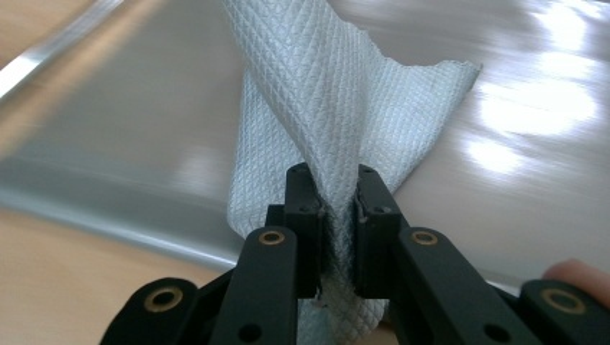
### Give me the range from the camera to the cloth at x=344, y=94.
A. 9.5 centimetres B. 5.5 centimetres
A

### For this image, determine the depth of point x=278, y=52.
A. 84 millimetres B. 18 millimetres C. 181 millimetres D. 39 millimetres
A

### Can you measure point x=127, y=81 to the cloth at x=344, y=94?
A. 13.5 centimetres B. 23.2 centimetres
A

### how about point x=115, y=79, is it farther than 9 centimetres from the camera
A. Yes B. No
A

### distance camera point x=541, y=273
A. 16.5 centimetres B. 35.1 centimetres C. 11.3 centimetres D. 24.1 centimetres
C

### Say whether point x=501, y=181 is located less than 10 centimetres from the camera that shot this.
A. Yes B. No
B

